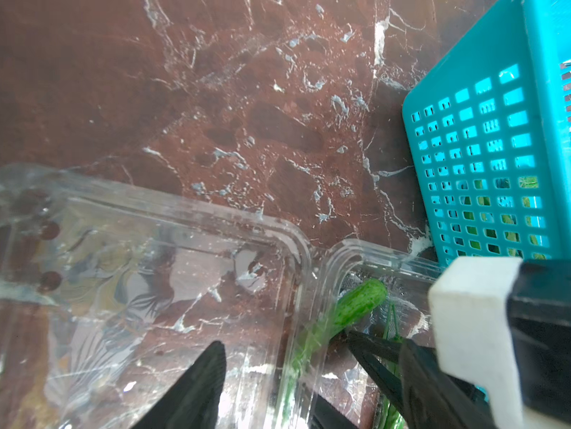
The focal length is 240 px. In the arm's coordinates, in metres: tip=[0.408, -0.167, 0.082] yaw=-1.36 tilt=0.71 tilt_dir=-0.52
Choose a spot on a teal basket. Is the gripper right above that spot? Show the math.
Teal basket: at (527, 118)
Spot straight below the gripper: (261, 303)
Offset right in the picture ~ 0.100 m
Offset up in the picture ~ 0.093 m
Picture right, in the arm's axes = (cos(yaw), sin(yaw)) = (cos(-1.36), sin(-1.36)) = (0.209, -0.978)
Picture up, in the arm's axes = (-sin(yaw), cos(yaw)) = (0.978, 0.209)
Move = offset right * picture right + offset up * picture up = 0.100 * (0.209, -0.978) + 0.093 * (0.978, 0.209) = (0.112, -0.078) m
Target = tip + move = (0.408, -0.167) + (0.112, -0.078) = (0.520, -0.245) m
Length of the move = sqrt(0.112**2 + (-0.078)**2) = 0.136 m
Lined up (within 0.02 m)? 0.136 >= 0.02, so no
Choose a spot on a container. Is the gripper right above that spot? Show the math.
Container: at (115, 274)
Spot straight below the gripper: (261, 303)
Offset right in the picture ~ -0.073 m
Offset up in the picture ~ 0.024 m
Picture right, in the arm's axes = (cos(yaw), sin(yaw)) = (cos(-1.36), sin(-1.36)) = (0.209, -0.978)
Picture up, in the arm's axes = (-sin(yaw), cos(yaw)) = (0.978, 0.209)
Move = offset right * picture right + offset up * picture up = -0.073 * (0.209, -0.978) + 0.024 * (0.978, 0.209) = (0.008, 0.076) m
Target = tip + move = (0.408, -0.167) + (0.008, 0.076) = (0.416, -0.091) m
Length of the move = sqrt(0.008**2 + 0.076**2) = 0.076 m
Lined up (within 0.02 m)? 0.076 >= 0.02, so no
